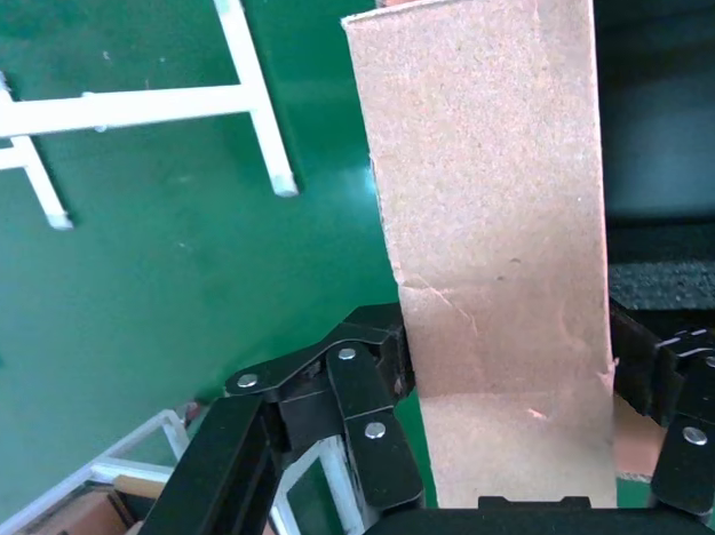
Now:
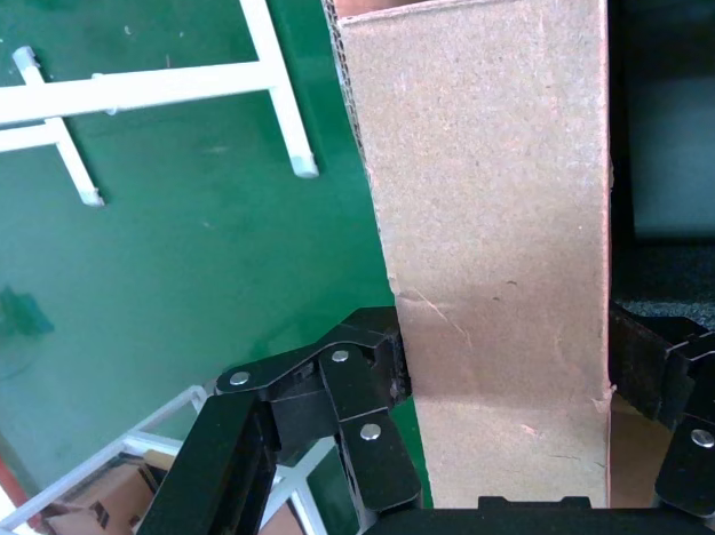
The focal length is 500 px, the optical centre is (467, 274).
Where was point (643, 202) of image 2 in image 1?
[612, 191]
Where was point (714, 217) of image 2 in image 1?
[672, 202]
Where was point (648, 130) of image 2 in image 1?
[614, 129]
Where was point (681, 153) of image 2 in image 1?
[642, 148]
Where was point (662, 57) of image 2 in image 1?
[624, 68]
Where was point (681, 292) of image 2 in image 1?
[648, 257]
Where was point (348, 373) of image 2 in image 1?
on the gripper
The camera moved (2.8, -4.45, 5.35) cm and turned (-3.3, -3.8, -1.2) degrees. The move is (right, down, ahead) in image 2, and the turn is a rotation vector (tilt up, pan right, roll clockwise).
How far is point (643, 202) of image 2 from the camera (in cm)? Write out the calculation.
Same point in image 1: (612, 191)
Lens distortion: small
Corrected for the turn = (612, 191) rotated by (3.3, 3.8, 1.2) degrees = (653, 162)
Disparity in y = 162 - 202 = -40 px
Pixels from centre = 162 - 274 = -112 px
Depth = (focal length * move down - pixels from centre * move ahead) / disparity = (500 * (-4.45) - (-112) * 5.35) / (-40) = (-2225 - (-599.2)) / (-40) = -1625.8 / (-40) = 40.6 cm
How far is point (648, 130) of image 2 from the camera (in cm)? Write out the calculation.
Same point in image 1: (614, 129)
Lens distortion: small
Corrected for the turn = (614, 129) rotated by (3.3, 3.8, 1.2) degrees = (657, 97)
Disparity in y = 97 - 130 = -33 px
Pixels from centre = 97 - 274 = -177 px
Depth = (focal length * move down - pixels from centre * move ahead) / disparity = (500 * (-4.45) - (-177) * 5.35) / (-33) = (-2225 - (-946.95)) / (-33) = -1278.05 / (-33) = 38.7 cm
